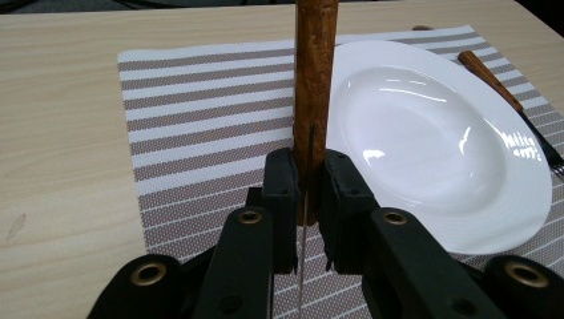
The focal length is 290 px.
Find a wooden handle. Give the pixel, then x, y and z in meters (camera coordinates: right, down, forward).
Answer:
[315, 80], at (0.010, -0.022, 0.082)

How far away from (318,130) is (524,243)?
0.793 ft

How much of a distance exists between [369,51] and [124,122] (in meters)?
0.23

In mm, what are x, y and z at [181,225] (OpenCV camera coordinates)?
(-66, 44, 190)

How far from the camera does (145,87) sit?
0.25 metres

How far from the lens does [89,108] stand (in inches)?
8.94

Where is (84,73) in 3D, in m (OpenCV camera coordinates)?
(-0.168, -0.073, 0.245)

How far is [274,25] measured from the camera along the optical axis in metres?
0.33

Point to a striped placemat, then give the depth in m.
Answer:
[201,112], 0.244 m

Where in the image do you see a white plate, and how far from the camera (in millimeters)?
(431, 133), 267 millimeters

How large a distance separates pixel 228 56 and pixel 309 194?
23.0 centimetres

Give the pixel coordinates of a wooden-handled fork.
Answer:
(506, 93)

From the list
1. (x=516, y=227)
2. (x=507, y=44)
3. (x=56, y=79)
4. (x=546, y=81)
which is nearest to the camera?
(x=516, y=227)

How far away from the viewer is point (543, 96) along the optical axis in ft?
1.14

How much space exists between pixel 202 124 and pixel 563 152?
362mm

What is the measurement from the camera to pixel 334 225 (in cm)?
8.1

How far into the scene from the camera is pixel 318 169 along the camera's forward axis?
96 mm

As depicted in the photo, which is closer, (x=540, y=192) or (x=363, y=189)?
(x=363, y=189)

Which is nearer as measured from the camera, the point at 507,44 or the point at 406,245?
the point at 406,245

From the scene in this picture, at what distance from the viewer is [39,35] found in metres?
0.26

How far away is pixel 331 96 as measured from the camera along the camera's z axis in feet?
0.80
